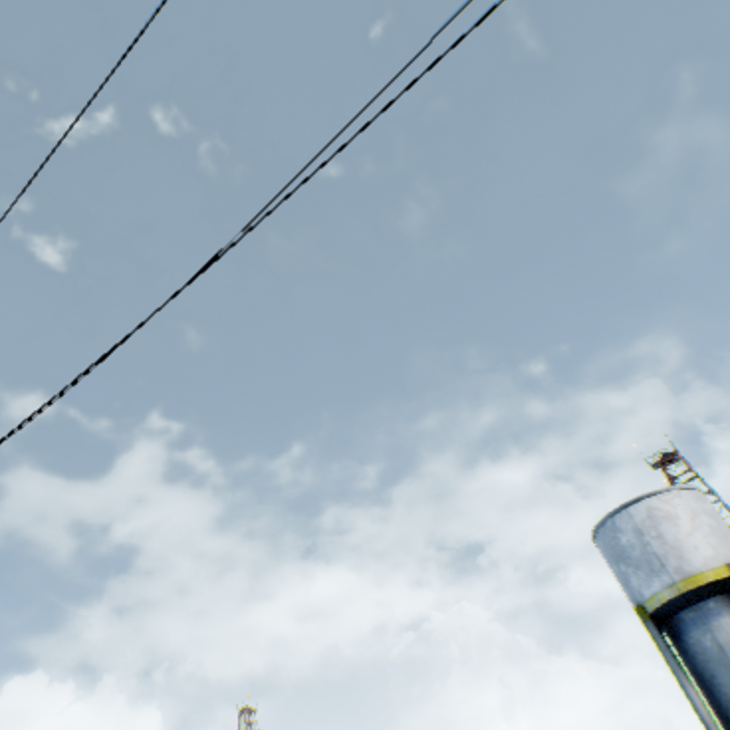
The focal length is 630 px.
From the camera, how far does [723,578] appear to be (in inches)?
858

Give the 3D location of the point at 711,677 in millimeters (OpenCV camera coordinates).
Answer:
(10088, 9484, 21233)

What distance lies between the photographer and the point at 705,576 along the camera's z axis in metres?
21.9

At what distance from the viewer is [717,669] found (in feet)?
69.3

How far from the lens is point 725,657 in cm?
2105

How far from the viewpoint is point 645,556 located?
23.0 metres

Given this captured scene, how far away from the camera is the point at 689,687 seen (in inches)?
840

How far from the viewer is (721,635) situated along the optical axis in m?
21.3

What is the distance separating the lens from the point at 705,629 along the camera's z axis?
21.6m

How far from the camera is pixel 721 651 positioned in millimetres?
21164
